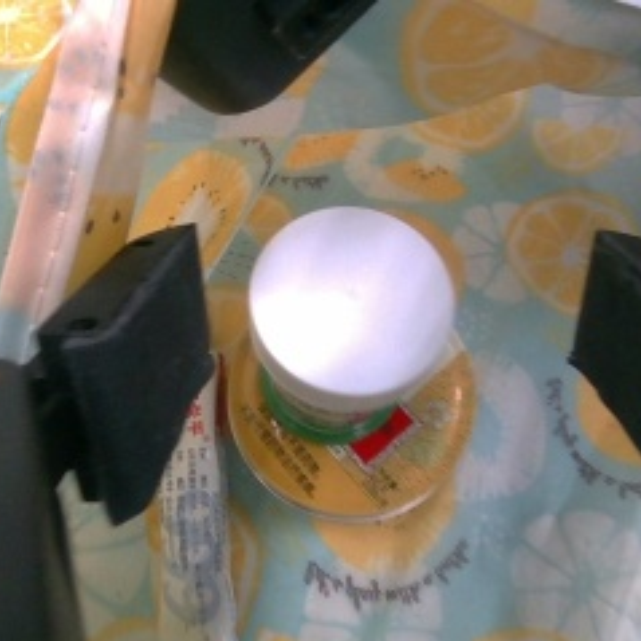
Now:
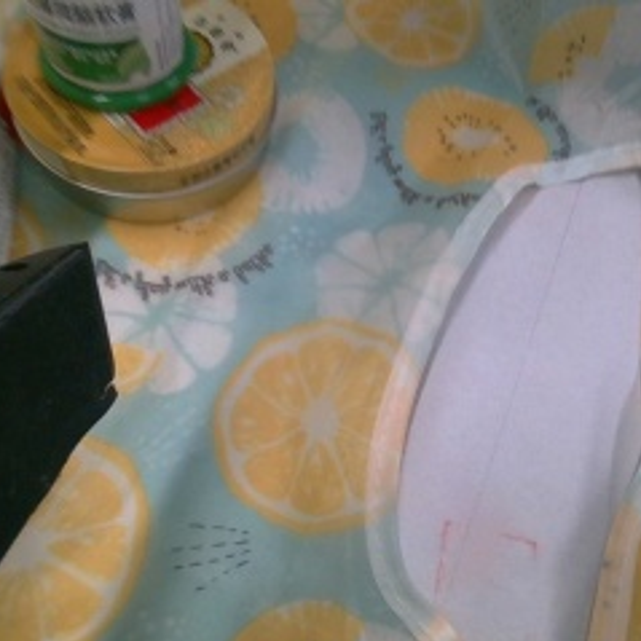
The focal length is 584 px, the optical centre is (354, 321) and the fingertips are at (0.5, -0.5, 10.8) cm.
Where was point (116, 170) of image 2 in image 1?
[345, 513]
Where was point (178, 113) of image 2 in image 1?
[393, 439]
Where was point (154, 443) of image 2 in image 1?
out of view
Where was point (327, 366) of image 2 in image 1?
out of view
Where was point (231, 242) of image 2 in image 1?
[433, 544]
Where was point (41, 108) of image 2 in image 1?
[270, 444]
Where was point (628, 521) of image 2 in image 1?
out of view
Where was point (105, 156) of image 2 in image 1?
[333, 497]
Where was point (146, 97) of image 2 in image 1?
[363, 426]
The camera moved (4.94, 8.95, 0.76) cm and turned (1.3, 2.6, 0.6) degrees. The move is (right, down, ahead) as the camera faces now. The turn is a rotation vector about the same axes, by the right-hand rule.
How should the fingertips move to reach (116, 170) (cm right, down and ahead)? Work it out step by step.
In image 1: (345, 513)
Lens distortion: small
Corrected for the turn = (345, 513) rotated by (-1.3, -2.6, -0.6) degrees = (320, 528)
Disparity in y = 528 - 170 = 358 px
Pixels from centre = 528 - 321 = 207 px
Depth = (focal length · move down - pixels from centre · move ahead) / disparity = (584 · 8.95 - 207 · 0.76) / 358 = (5226.8 - 157.32) / 358 = 5069.48 / 358 = 14.2 cm
Right of the camera = (x - centre x) · depth / focal length = (116 - 354) · 14.2 / 584 = -5.8 cm
Down from the camera = (y - centre y) · depth / focal length = (170 - 321) · 14.2 / 584 = -3.7 cm
Offset = (right, down, depth) - fingertips = (-5.8, -3.7, 14.2) - (0.5, -0.5, 10.8) = (-6.3, -3.2, 3.4) cm
Between the fingers? no
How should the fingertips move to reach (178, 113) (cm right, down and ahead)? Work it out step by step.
In image 1: (393, 439)
Lens distortion: small
Corrected for the turn = (393, 439) rotated by (-1.3, -2.6, -0.6) degrees = (368, 452)
Disparity in y = 452 - 113 = 339 px
Pixels from centre = 452 - 321 = 131 px
Depth = (focal length · move down - pixels from centre · move ahead) / disparity = (584 · 8.95 - 131 · 0.76) / 339 = (5226.8 - 99.56) / 339 = 5127.24 / 339 = 15.1 cm
Right of the camera = (x - centre x) · depth / focal length = (178 - 354) · 15.1 / 584 = -4.6 cm
Down from the camera = (y - centre y) · depth / focal length = (113 - 321) · 15.1 / 584 = -5.4 cm
Offset = (right, down, depth) - fingertips = (-4.6, -5.4, 15.1) - (0.5, -0.5, 10.8) = (-5.1, -4.9, 4.3) cm
Between the fingers? no
